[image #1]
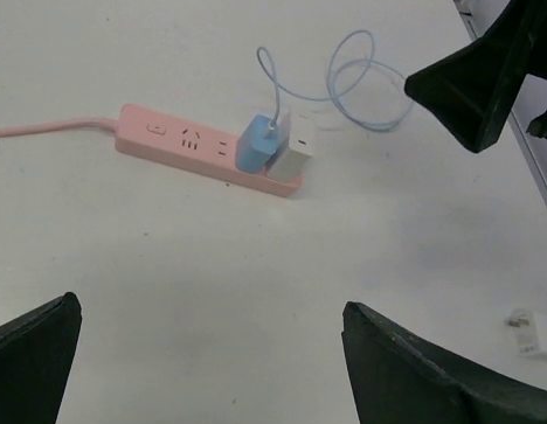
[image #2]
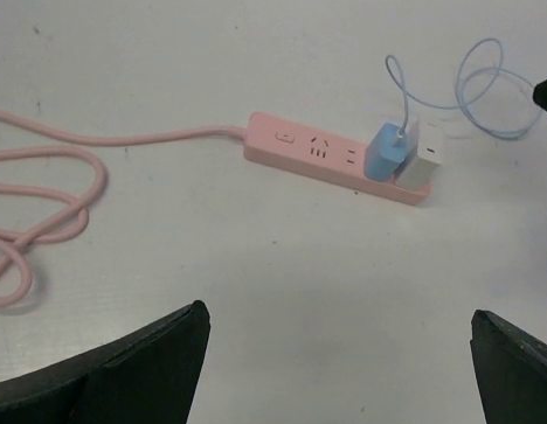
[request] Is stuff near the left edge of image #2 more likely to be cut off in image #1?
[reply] yes
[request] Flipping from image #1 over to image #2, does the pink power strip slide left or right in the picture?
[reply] right
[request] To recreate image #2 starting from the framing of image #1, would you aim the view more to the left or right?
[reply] left
